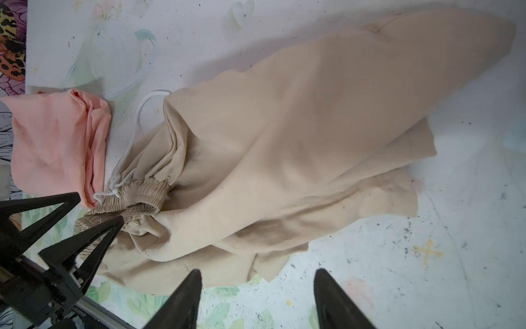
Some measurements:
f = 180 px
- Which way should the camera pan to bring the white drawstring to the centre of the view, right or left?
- Left
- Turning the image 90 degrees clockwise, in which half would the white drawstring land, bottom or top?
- Top
